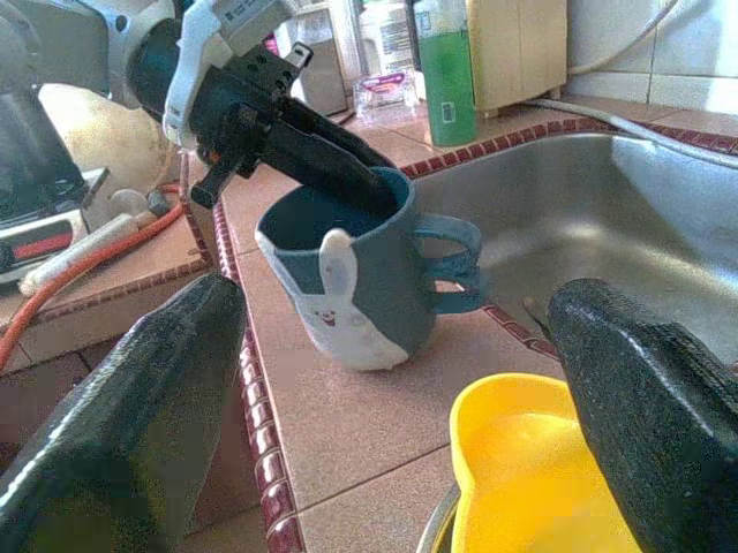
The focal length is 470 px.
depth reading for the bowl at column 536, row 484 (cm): 14.1
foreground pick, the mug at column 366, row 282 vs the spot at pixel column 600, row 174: mug at column 366, row 282
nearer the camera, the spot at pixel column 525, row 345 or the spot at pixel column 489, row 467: spot at pixel column 489, row 467
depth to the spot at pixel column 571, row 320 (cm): 8.7
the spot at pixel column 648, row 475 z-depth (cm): 6.7
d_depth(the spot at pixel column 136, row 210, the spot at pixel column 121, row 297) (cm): 20.9
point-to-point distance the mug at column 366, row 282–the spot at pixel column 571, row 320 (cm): 13.0
